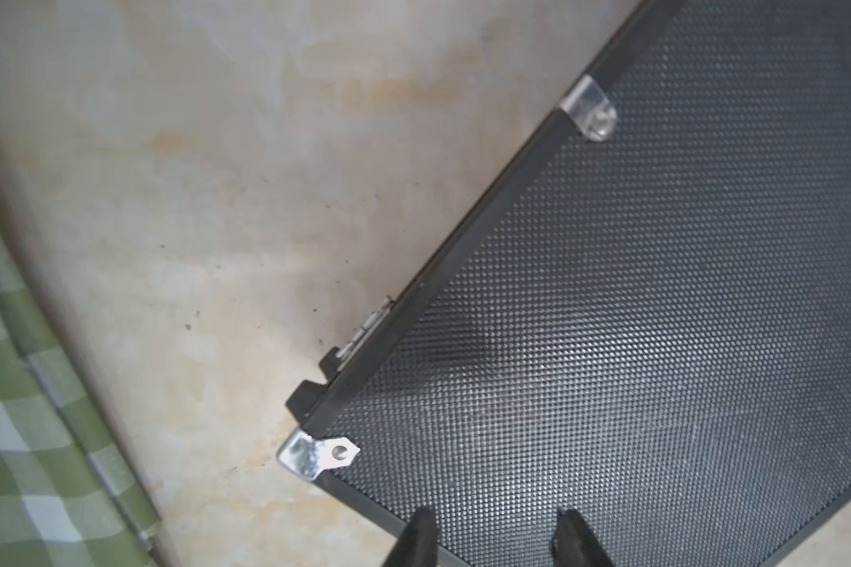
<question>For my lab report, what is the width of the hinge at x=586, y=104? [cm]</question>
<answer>1.1cm.</answer>
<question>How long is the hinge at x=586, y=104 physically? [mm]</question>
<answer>17mm.</answer>
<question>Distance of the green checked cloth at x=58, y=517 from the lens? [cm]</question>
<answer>16.3cm.</answer>
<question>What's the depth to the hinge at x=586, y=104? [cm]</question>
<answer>10.3cm.</answer>
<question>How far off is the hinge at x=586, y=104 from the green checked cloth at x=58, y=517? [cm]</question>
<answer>27.2cm.</answer>
